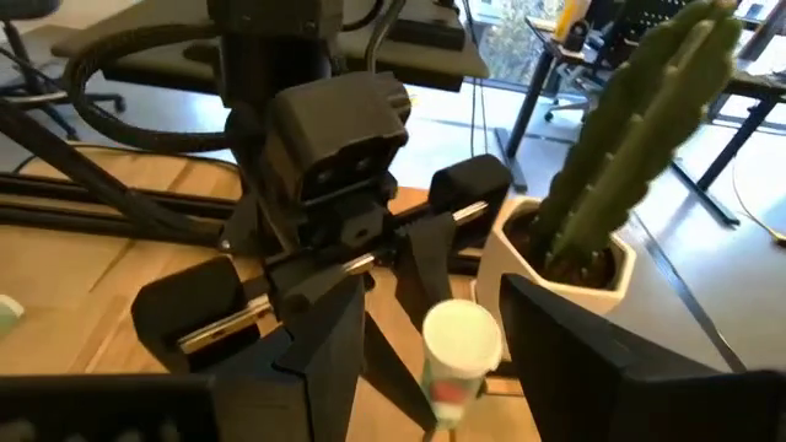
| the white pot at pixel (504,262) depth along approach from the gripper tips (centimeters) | 24.7 |
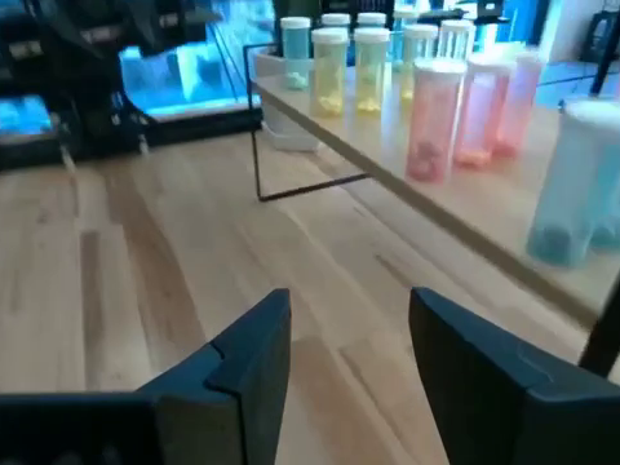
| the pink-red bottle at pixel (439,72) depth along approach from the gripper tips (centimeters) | 12.1 |
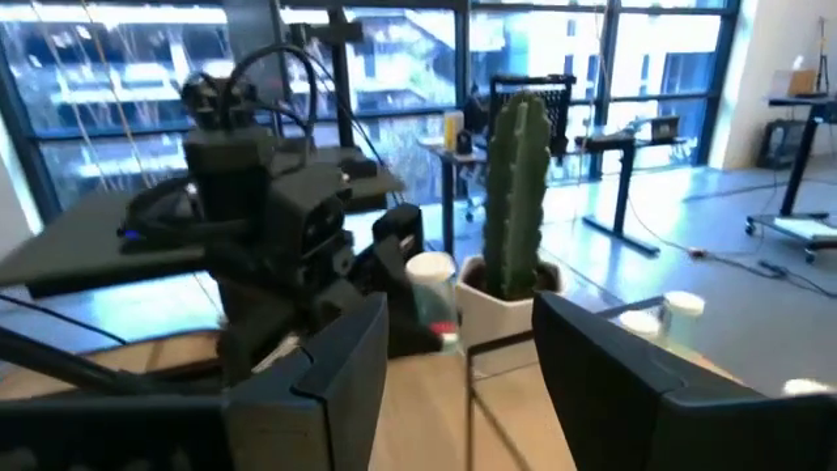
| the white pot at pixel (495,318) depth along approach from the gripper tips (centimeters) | 32.0 |
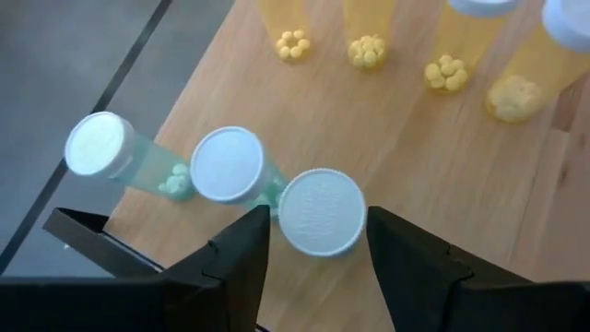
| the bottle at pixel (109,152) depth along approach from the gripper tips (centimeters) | 0.9 |
